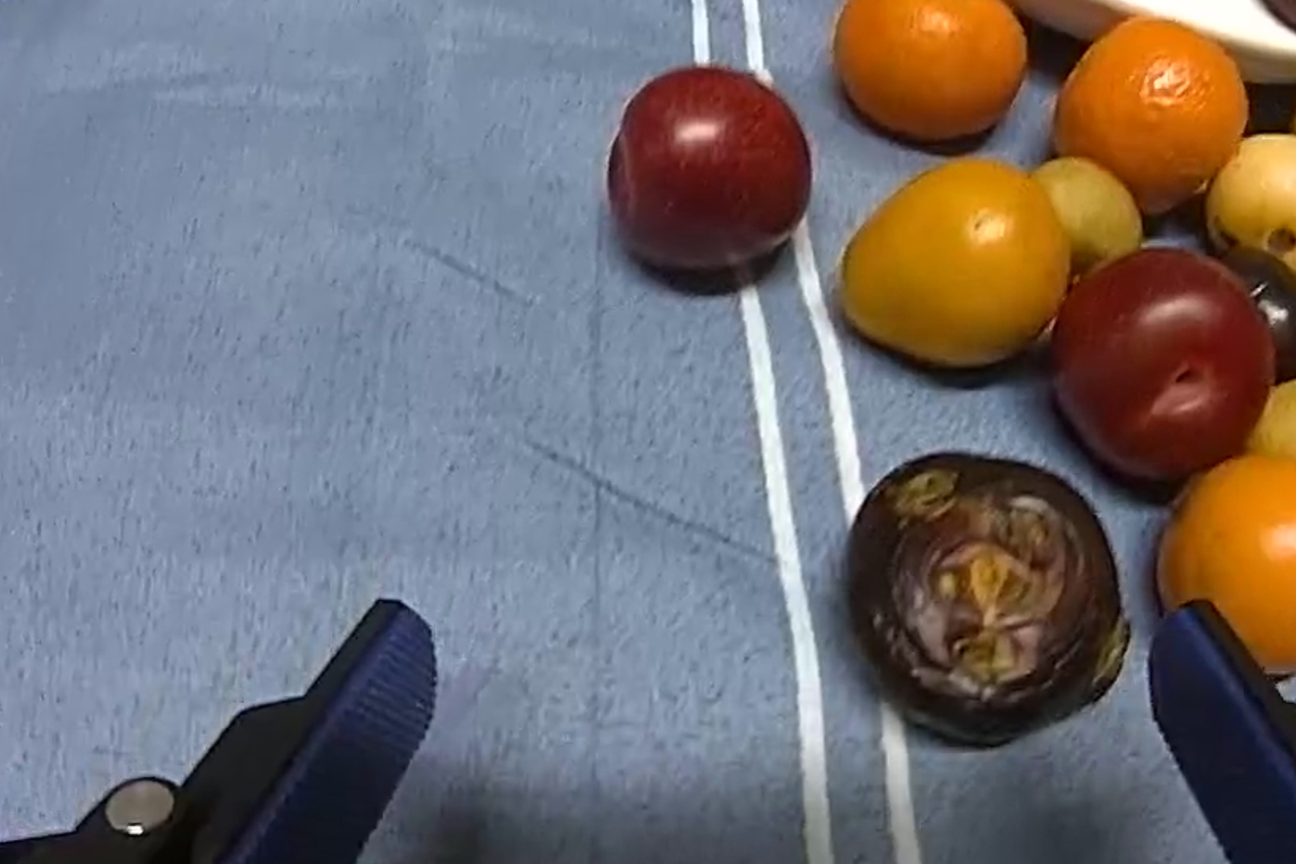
Should a rope on the dark purple fruit located at column 988, row 598 be pulled leftwards to centre it in the frame?
Answer: yes
Seen from the camera, does reaching the dark purple fruit located at column 988, row 598 from its right put the hand between the single red plum and the dark purple fruit located at column 988, row 598?
Answer: no
Which of the dark purple fruit located at column 988, row 598 or the single red plum survives longer if the picture is cropped upward from its bottom?
Answer: the single red plum
